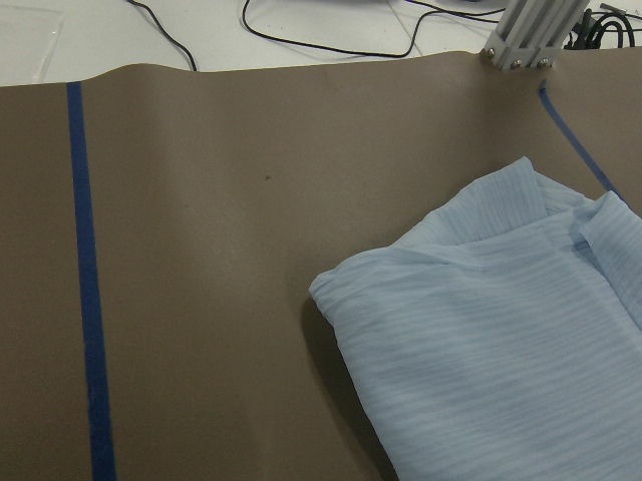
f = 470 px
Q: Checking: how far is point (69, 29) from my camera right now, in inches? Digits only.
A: 21.1
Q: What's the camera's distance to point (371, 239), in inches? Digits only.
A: 12.5
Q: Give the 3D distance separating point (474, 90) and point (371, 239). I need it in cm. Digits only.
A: 20.5
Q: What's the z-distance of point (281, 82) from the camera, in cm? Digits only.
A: 38.9
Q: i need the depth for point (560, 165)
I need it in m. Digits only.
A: 0.391
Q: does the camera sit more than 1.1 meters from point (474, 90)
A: No
